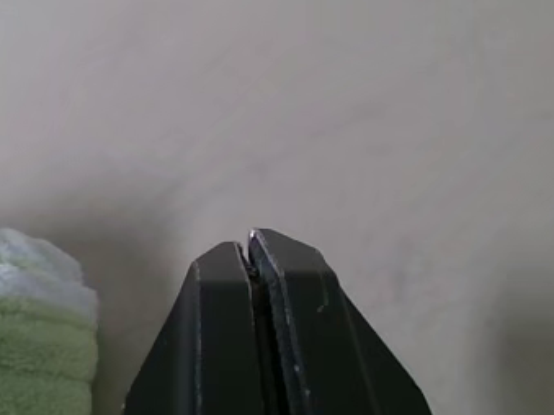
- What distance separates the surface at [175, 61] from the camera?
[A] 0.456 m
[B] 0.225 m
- [B] 0.225 m
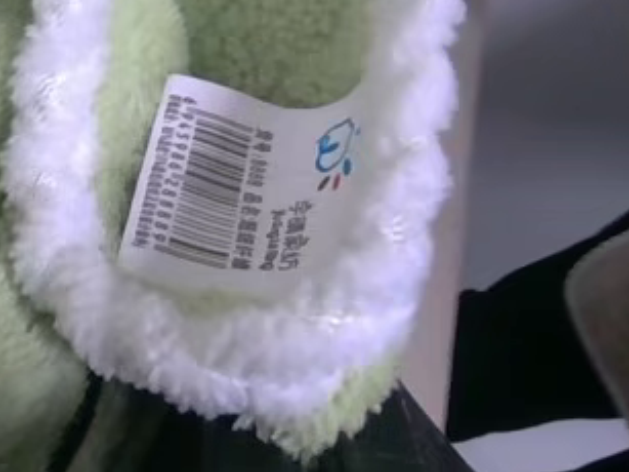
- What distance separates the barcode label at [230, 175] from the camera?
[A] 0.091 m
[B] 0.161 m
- [A] 0.091 m
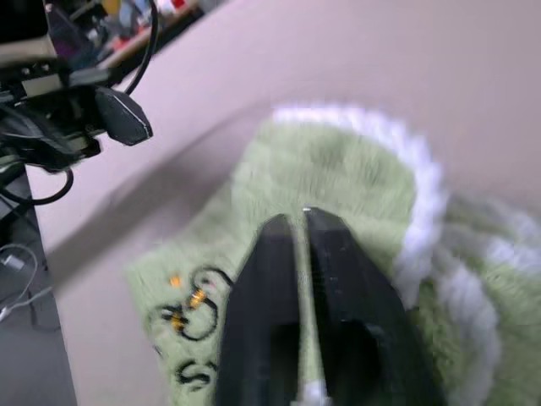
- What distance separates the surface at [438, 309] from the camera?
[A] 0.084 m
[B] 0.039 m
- [A] 0.084 m
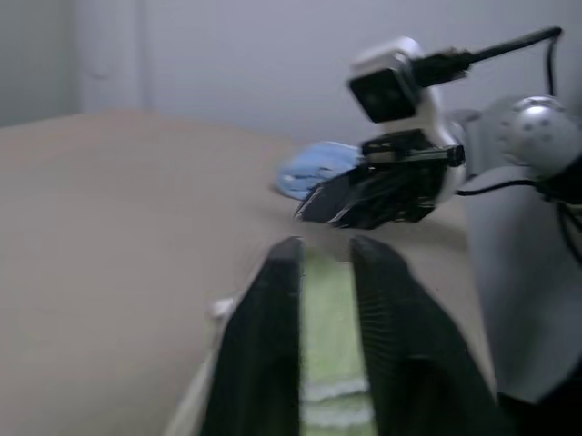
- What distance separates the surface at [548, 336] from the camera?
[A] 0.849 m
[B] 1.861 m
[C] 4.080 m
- [A] 0.849 m
